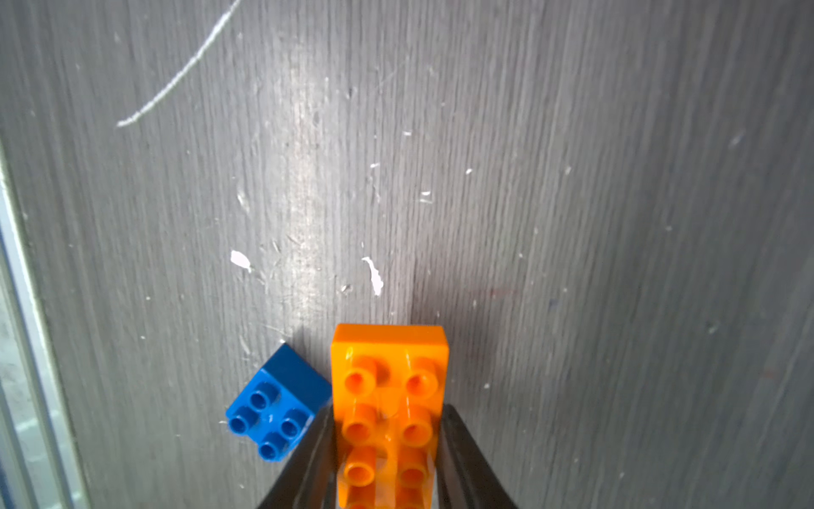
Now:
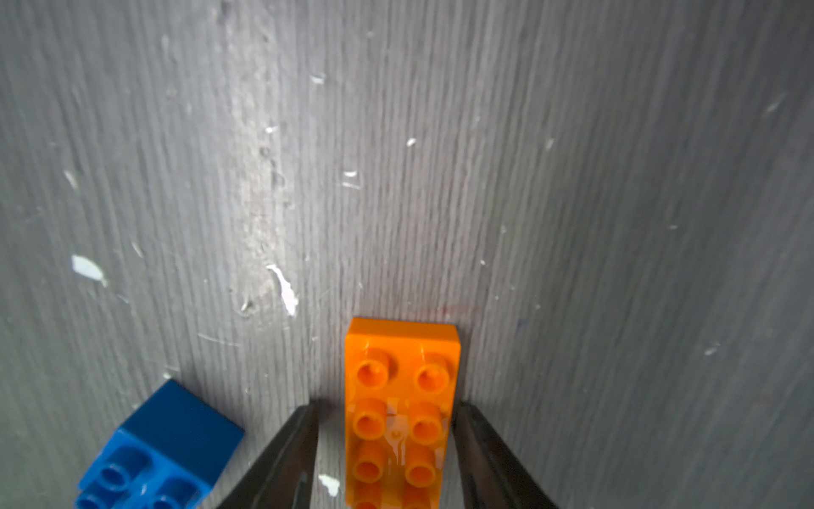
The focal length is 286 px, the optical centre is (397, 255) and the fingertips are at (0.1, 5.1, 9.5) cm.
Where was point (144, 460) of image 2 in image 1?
[275, 393]
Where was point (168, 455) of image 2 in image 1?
[290, 392]
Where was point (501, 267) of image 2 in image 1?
[535, 259]
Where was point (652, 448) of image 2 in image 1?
[671, 416]
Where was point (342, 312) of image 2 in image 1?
[414, 293]
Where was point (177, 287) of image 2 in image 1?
[298, 274]
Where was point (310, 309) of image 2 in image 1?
[391, 290]
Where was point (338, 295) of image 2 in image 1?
[413, 280]
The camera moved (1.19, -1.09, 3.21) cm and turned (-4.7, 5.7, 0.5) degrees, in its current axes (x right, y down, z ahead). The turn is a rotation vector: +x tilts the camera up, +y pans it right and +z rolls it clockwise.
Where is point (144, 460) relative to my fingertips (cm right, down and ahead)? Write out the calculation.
Same point in image 1: (275, 393)
Lens distortion: small
Without the rotation = (275, 393) rotated by (4.7, -5.7, -0.5) degrees = (246, 372)
Parallax in x = 246 − 144 = 102 px
Pixels from centre = 246 − 397 = -151 px
Depth = (focal length × move right − pixels from centre × move ahead) / parallax = (286 × 1.19 − (-151) × 3.21) / 102 = (340.34 − (-484.71)) / 102 = 825.05 / 102 = 8.1 cm
Right of the camera ≈ -7.2 cm
Down from the camera ≈ 5.4 cm
Offset = (right, down, depth) − fingertips = (-7.2, 5.4, 8.1) − (0.1, 5.1, 9.5) = (-7.3, 0.3, -1.4) cm
Between the fingers? no
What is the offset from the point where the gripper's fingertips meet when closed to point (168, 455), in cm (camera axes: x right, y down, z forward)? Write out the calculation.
Same point in image 1: (290, 392)
Lens distortion: small
Without the rotation = (290, 392) rotated by (4.7, -5.7, -0.5) degrees = (262, 370)
Parallax in x = 262 − 168 = 94 px
Pixels from centre = 262 − 397 = -135 px
Depth = (focal length × move right − pixels from centre × move ahead) / parallax = (286 × 1.19 − (-135) × 3.21) / 94 = (340.34 − (-433.35)) / 94 = 773.69 / 94 = 8.2 cm
Right of the camera ≈ -6.6 cm
Down from the camera ≈ 5.4 cm
Offset = (right, down, depth) − fingertips = (-6.6, 5.4, 8.2) − (0.1, 5.1, 9.5) = (-6.7, 0.3, -1.3) cm
Between the fingers? no
